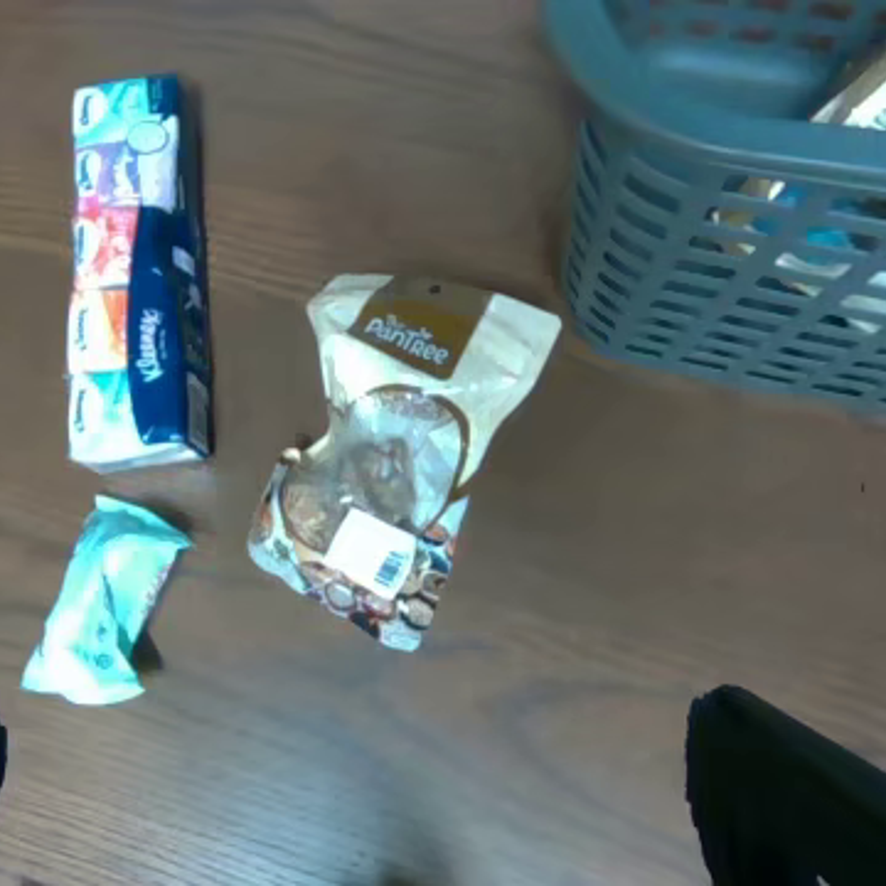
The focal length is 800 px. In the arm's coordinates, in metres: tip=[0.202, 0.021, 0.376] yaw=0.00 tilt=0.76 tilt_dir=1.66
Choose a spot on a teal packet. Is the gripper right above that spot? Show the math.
Teal packet: pixel (129, 542)
Going straight down, the gripper lands at: (388, 697)
Offset right in the image: about -0.147 m
Offset up in the image: about 0.083 m
Image right, in the arm's axes = (cos(yaw), sin(yaw)) = (cos(0.00), sin(0.00)) = (1.000, 0.000)
Image up, in the arm's axes = (-sin(yaw), cos(yaw)) = (0.000, 1.000)
Move = offset right * image right + offset up * image up = -0.147 * (1.000, 0.000) + 0.083 * (0.000, 1.000) = (-0.147, 0.083) m
Target = tip + move = (0.202, 0.021) + (-0.147, 0.083) = (0.055, 0.104) m
Distance to move = sqrt((-0.147)^2 + 0.083^2) = 0.169 m
Lined up (within 0.02 m)? 0.169 >= 0.02, so no
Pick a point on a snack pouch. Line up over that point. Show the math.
Snack pouch: pixel (436, 345)
Going straight down, the gripper lands at: (388, 697)
Offset right in the image: about 0.030 m
Offset up in the image: about 0.198 m
Image right, in the arm's axes = (cos(yaw), sin(yaw)) = (cos(0.00), sin(0.00)) = (1.000, 0.000)
Image up, in the arm's axes = (-sin(yaw), cos(yaw)) = (0.000, 1.000)
Move = offset right * image right + offset up * image up = 0.030 * (1.000, 0.000) + 0.198 * (0.000, 1.000) = (0.030, 0.198) m
Target = tip + move = (0.202, 0.021) + (0.030, 0.198) = (0.232, 0.219) m
Distance to move = sqrt(0.030^2 + 0.198^2) = 0.200 m
Lined up already (within 0.02 m)? 0.200 >= 0.02, so no
